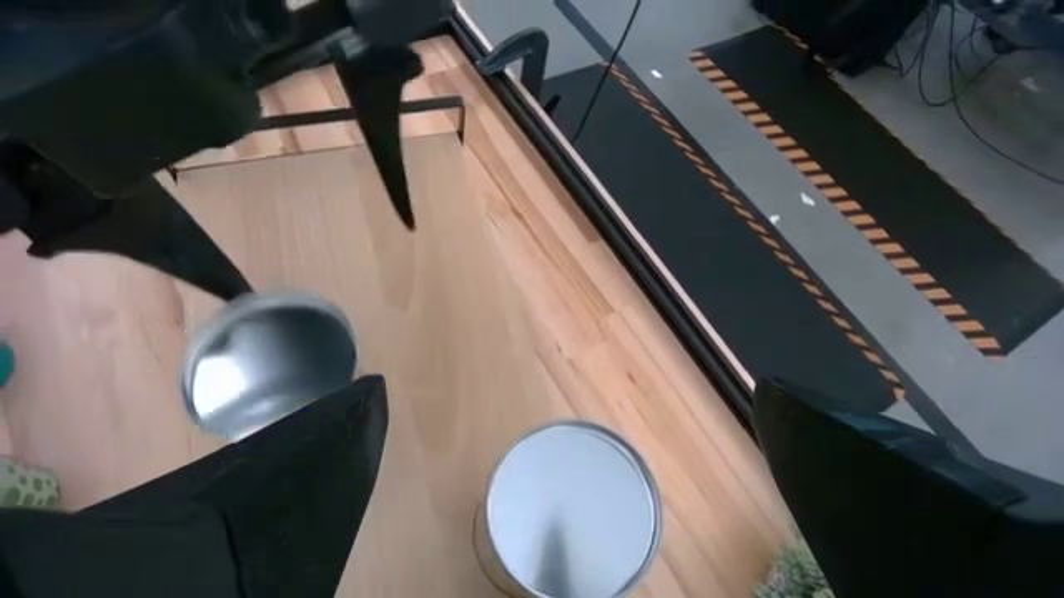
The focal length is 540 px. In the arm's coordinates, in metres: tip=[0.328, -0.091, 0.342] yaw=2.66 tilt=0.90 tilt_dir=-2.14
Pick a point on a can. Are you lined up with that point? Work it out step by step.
Can: at (567, 524)
Where the gripper would land, going straight down: (523, 499)
Gap right in the image ≈ 0.017 m
Gap up in the image ≈ -0.008 m
Image right, in the arm's axes = (cos(yaw), sin(yaw)) = (cos(2.66), sin(2.66)) = (-0.886, 0.463)
Image up, in the arm's axes = (-sin(yaw), cos(yaw)) = (-0.463, -0.886)
Move = gap right × image right + gap up × image up = 0.017 × (-0.886, 0.463) + (-0.008) × (-0.463, -0.886) = (-0.011, 0.015) m
Target = tip + move = (0.328, -0.091) + (-0.011, 0.015) = (0.317, -0.076) m
Length of the move = √((-0.011)² + 0.015²) = 0.019 m
Lined up (within 0.02 m)? 0.019 < 0.02, so yes
